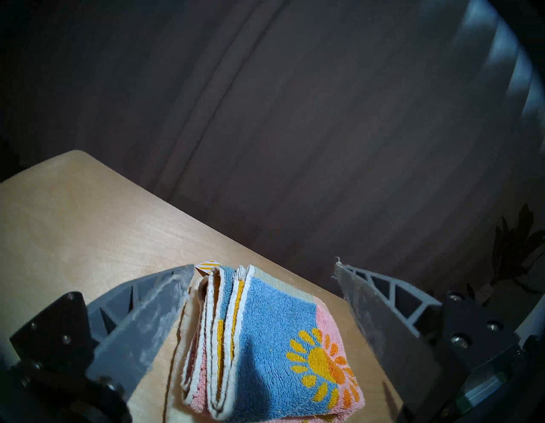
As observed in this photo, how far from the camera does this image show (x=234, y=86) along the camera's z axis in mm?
754

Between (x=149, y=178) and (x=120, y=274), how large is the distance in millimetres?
812

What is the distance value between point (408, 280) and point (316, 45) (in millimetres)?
1299

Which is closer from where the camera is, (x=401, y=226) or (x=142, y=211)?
(x=142, y=211)

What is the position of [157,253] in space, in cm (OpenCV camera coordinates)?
(-16.3, 6.3, 29.0)

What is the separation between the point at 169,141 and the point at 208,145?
169 millimetres

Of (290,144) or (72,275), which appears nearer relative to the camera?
(72,275)

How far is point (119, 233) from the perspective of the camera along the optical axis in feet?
0.893

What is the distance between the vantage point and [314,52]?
69.7 cm

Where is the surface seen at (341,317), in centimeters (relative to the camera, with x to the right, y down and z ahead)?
(16.0, 23.6, 43.5)

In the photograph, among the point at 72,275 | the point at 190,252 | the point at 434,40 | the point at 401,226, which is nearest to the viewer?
the point at 72,275

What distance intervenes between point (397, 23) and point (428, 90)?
0.295 metres

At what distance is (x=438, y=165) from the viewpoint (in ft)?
2.794

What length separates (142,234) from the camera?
0.977 ft

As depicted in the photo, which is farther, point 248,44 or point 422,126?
point 422,126

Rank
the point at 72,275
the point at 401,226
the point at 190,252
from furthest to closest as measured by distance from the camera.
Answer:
the point at 401,226, the point at 190,252, the point at 72,275

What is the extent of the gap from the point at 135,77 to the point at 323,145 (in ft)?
2.668

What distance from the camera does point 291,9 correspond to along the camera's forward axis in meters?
0.631

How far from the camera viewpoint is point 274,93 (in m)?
0.766

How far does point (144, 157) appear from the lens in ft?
2.865

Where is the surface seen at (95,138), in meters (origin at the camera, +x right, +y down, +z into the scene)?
(-0.794, -0.328, 0.825)

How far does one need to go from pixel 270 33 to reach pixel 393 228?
1.015 metres

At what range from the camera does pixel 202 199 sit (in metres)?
0.965
